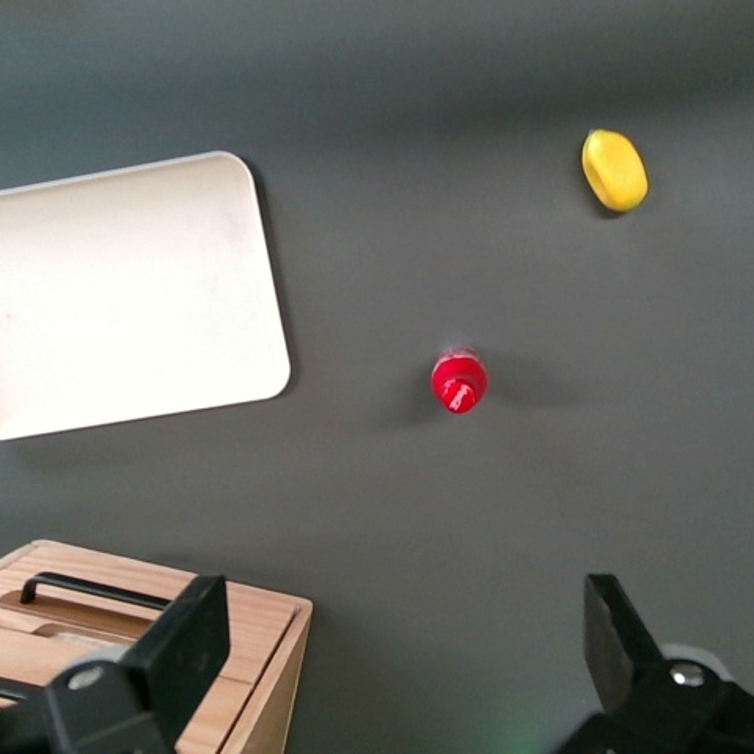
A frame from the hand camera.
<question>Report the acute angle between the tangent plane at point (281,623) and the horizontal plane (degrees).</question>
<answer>89</answer>
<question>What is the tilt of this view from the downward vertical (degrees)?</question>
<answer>10</answer>
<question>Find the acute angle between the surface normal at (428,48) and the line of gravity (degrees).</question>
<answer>0</answer>
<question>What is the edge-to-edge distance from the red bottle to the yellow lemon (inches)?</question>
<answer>7.8</answer>
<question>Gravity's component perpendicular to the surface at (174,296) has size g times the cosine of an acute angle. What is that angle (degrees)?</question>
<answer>0</answer>
